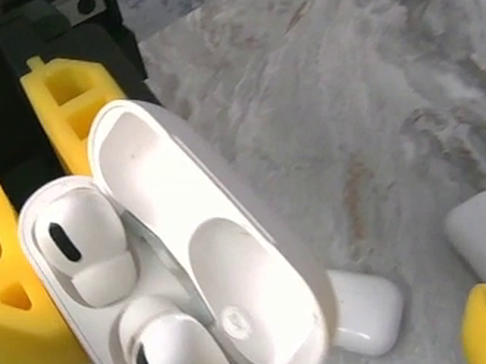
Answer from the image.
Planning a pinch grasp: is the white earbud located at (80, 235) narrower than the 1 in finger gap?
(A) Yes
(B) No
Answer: A
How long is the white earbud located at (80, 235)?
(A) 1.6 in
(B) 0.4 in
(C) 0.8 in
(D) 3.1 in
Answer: C
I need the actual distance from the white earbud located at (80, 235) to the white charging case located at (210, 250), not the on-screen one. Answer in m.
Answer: 0.024 m
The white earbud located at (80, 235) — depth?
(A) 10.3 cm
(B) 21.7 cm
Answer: A
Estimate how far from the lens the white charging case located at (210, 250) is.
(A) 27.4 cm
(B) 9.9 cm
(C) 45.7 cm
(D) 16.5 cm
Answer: B
